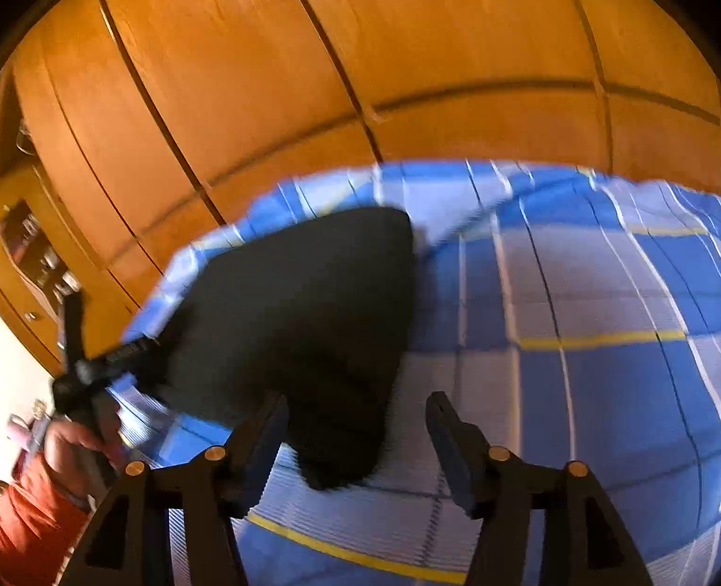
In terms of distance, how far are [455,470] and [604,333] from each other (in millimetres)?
186

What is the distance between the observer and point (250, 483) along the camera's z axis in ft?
0.22

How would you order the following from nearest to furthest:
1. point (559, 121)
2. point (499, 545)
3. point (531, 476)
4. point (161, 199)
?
point (499, 545), point (531, 476), point (559, 121), point (161, 199)

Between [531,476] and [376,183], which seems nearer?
[531,476]

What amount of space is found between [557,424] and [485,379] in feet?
0.21

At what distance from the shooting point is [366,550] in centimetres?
11.8

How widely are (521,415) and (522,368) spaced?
37 millimetres

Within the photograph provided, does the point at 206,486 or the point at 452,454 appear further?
the point at 452,454

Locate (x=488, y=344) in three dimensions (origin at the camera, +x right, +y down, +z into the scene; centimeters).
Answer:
(9.9, 3.9, 20.6)

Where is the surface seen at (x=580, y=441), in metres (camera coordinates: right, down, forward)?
(0.137, 0.088, 0.122)

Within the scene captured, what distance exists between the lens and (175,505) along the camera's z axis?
5.6cm

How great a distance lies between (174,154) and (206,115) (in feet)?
0.44

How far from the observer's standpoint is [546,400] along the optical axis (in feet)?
0.51

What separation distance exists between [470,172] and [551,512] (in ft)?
1.29

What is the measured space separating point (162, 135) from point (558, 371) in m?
0.70

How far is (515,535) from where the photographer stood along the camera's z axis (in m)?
0.04

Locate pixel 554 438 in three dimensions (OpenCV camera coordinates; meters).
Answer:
(0.121, 0.087, 0.133)

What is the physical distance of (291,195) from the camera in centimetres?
45.3

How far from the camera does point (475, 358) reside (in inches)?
7.96

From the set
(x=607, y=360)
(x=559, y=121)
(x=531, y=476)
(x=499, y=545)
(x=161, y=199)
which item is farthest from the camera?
(x=161, y=199)

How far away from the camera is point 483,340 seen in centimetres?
21.1

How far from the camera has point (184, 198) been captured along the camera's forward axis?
527 millimetres

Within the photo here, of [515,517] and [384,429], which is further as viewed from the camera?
[384,429]
